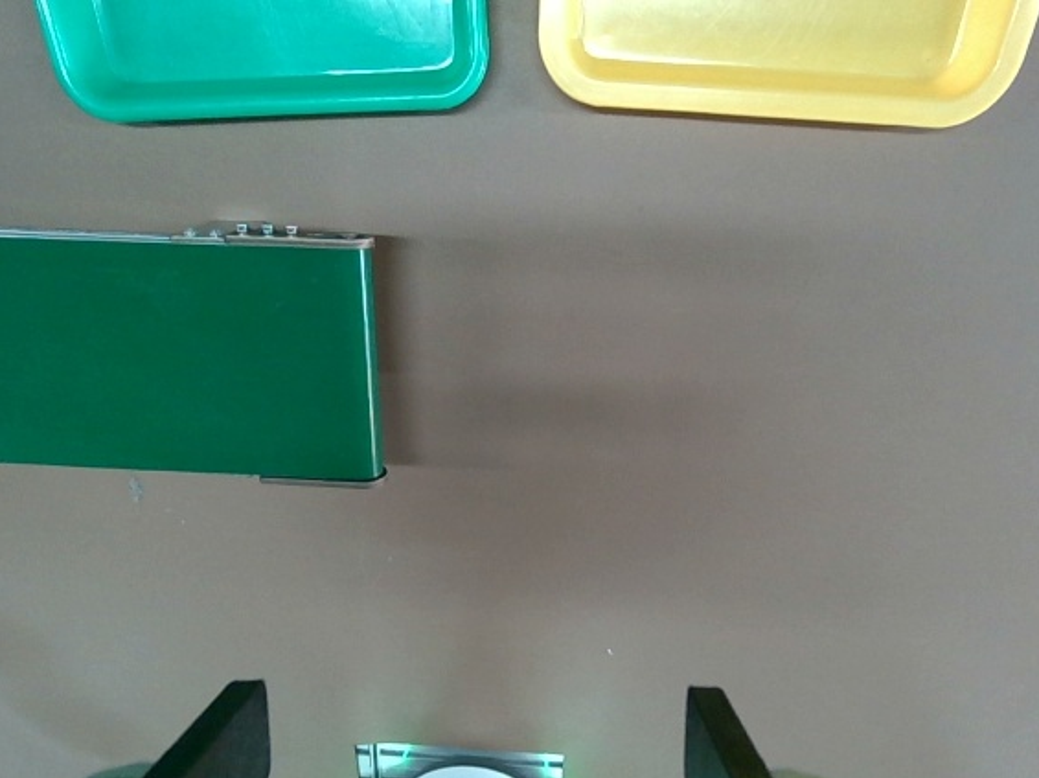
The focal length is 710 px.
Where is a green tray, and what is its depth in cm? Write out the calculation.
Location: (131, 59)
Edges: (54, 61), (486, 61)
Size in pixels = 486 - 54 = 432 px
Real size: about 25.1 cm
Depth = focal length * real size / size in pixels = 710 * 25.1 / 432 = 41.3 cm
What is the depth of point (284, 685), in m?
0.648
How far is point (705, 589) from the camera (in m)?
0.579
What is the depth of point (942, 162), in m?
0.432
